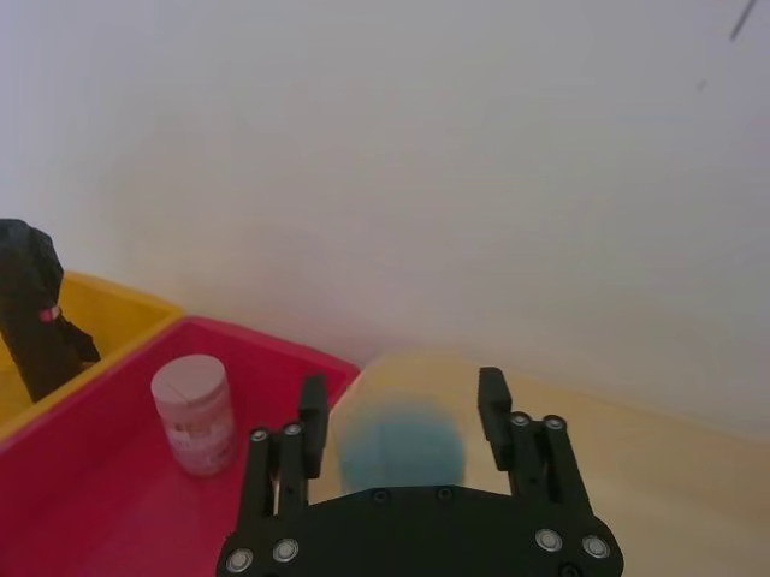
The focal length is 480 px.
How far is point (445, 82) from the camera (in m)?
0.31
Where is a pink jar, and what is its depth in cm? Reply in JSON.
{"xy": [190, 391], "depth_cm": 31.5}
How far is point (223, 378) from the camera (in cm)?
32.7
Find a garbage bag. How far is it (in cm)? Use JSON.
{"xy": [49, 349], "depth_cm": 38.1}
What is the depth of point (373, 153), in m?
0.36
